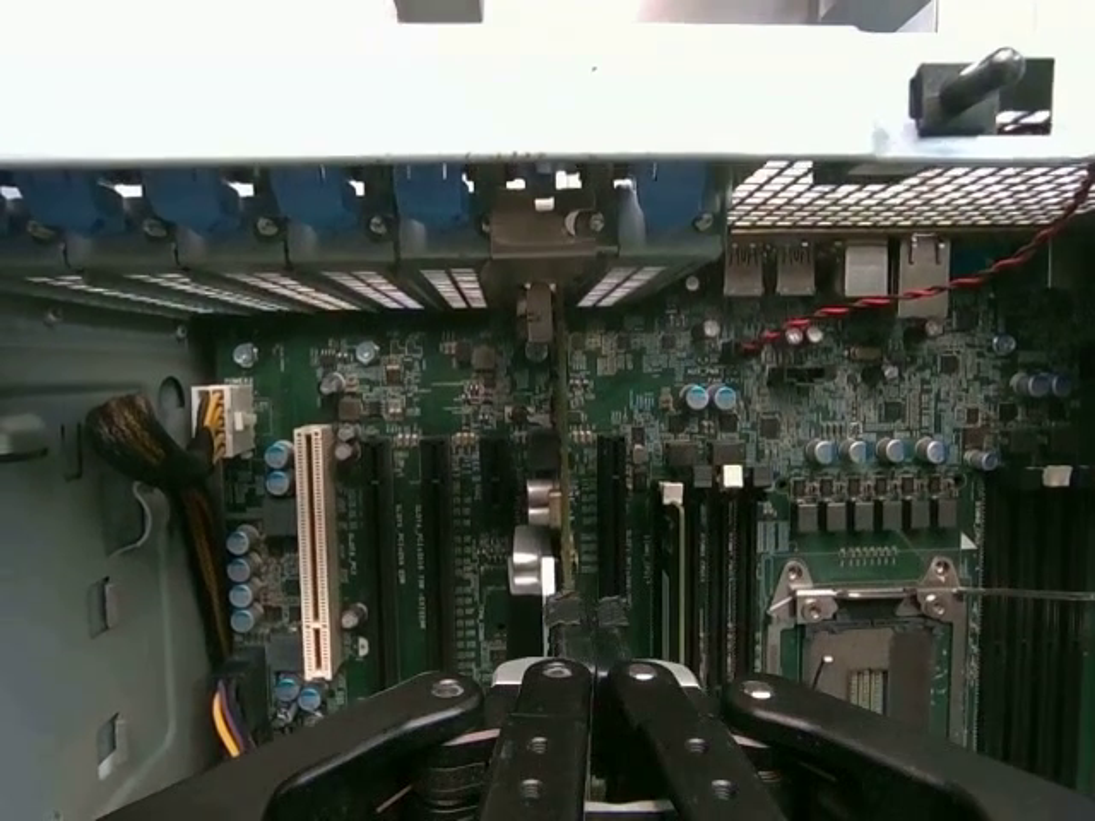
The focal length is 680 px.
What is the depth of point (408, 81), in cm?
8.4
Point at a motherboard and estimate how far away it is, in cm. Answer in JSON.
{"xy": [770, 505], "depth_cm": 24.3}
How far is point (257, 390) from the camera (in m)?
0.23
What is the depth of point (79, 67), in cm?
8.2
